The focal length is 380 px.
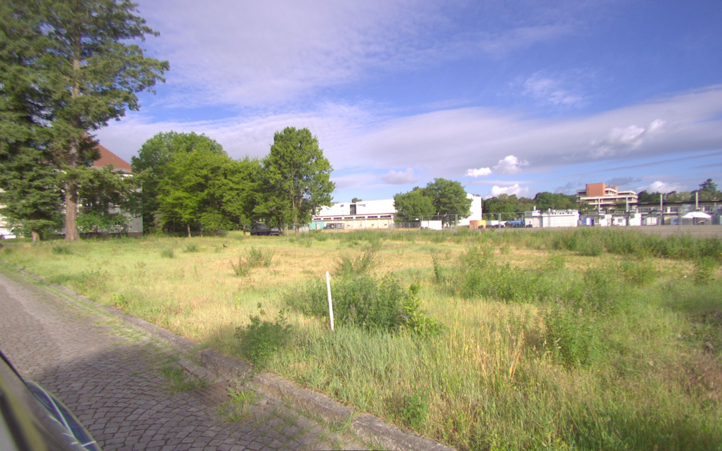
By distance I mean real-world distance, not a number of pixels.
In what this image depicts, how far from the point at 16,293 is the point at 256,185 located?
3314 centimetres

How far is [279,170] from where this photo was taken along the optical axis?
39682 mm

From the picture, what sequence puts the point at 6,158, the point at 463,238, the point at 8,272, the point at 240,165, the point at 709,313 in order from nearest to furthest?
the point at 709,313 < the point at 8,272 < the point at 463,238 < the point at 6,158 < the point at 240,165

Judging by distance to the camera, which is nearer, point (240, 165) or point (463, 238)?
point (463, 238)

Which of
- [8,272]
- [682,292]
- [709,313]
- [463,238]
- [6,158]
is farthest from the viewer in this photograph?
[6,158]

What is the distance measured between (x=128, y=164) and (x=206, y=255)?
63000 mm

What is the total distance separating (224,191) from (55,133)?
17.1 metres

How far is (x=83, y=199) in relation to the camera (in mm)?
39292

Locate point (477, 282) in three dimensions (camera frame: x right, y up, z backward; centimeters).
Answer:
(220, -102, -676)

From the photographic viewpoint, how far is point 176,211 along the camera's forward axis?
46133 mm

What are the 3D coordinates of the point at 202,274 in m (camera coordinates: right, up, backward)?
(-4.65, -1.49, -11.40)

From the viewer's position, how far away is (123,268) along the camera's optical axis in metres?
12.7

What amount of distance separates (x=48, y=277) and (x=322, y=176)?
92.0 feet

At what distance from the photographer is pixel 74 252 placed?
21.7 m

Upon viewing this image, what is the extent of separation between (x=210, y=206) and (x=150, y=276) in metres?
40.2

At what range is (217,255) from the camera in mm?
18630

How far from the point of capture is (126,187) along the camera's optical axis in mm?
33963

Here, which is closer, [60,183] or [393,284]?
[393,284]

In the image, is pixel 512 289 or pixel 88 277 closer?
pixel 512 289

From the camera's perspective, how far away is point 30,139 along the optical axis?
32484mm

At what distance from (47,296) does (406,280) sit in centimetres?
860

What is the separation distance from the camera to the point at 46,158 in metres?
34.0

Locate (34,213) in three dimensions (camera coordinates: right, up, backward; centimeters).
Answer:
(-2820, 95, -3291)
